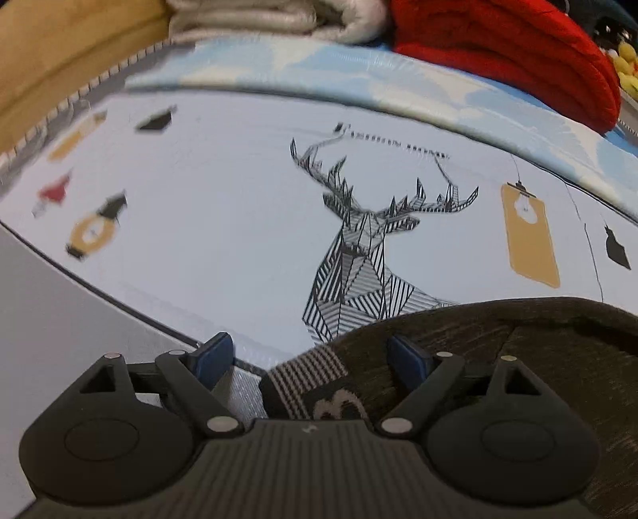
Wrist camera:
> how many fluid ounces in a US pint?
16 US fluid ounces
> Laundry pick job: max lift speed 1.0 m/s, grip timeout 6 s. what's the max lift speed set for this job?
The max lift speed is 1.0 m/s.
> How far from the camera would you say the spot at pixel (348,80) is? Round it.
0.37 metres.
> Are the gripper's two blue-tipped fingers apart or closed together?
The two blue-tipped fingers are apart, so the gripper is open.
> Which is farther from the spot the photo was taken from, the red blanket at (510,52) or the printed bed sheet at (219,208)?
The red blanket.
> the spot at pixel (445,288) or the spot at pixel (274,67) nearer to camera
The spot at pixel (445,288).
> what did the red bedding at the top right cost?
Can't tell from a photo.
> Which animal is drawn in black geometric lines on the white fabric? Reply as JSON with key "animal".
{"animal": "deer"}
